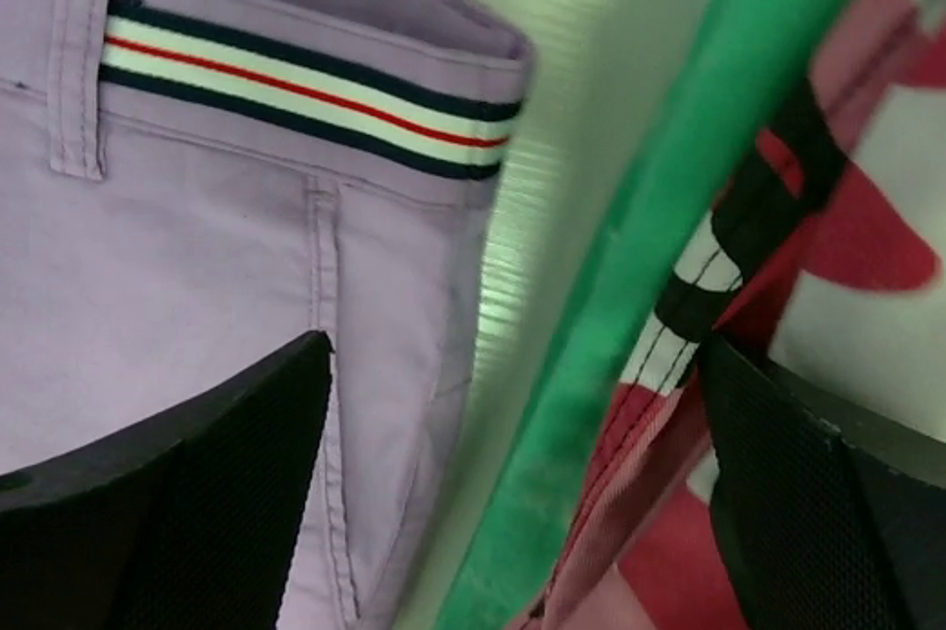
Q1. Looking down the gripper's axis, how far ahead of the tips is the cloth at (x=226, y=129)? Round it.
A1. Roughly 5 cm.

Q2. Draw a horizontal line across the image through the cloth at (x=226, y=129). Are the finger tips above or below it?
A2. Below.

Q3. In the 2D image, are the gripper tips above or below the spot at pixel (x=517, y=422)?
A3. Above.

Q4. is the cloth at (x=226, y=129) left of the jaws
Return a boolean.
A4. True

